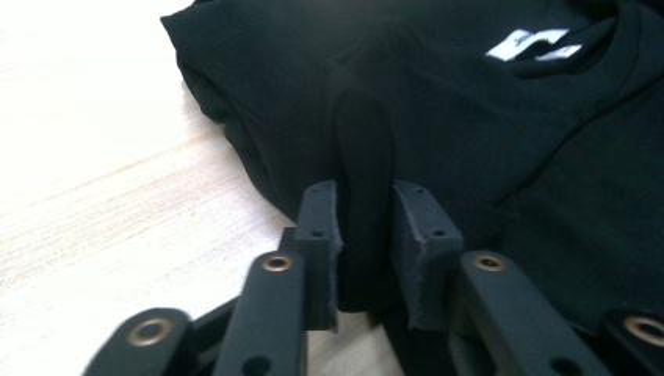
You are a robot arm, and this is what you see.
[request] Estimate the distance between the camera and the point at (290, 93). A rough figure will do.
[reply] 5 inches.
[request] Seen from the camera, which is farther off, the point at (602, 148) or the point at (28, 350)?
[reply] The point at (602, 148).
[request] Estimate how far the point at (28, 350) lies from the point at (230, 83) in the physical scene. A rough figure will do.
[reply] 4 inches.
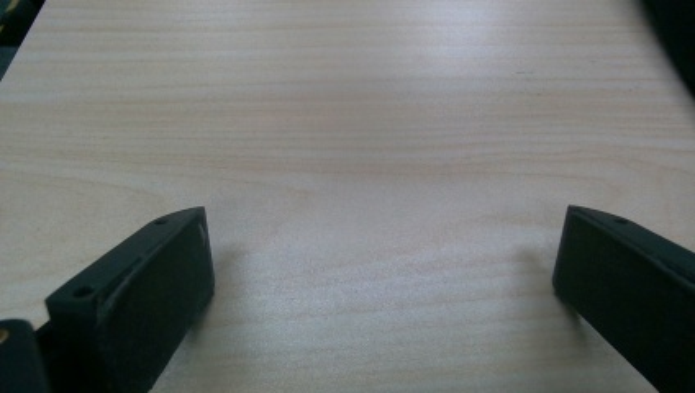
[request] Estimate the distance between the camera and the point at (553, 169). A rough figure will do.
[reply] 5 inches.
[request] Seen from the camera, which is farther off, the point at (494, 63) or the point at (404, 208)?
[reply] The point at (494, 63).
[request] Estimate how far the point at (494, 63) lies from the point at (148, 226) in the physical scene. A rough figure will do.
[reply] 5 inches.
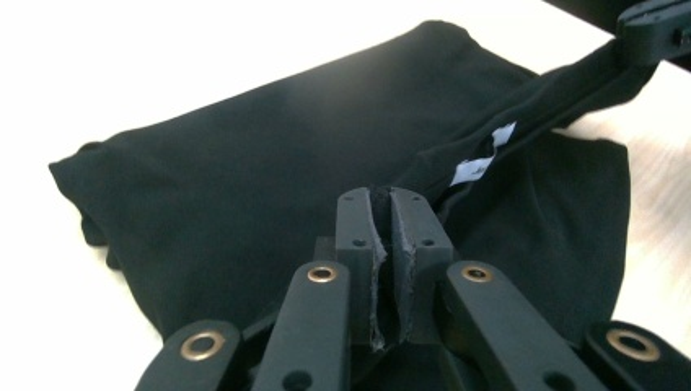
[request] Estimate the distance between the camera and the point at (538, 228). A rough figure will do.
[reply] 9 inches.
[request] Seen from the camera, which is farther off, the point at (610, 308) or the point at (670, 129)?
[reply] The point at (670, 129).
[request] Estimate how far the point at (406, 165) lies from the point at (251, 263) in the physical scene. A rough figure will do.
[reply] 5 inches.
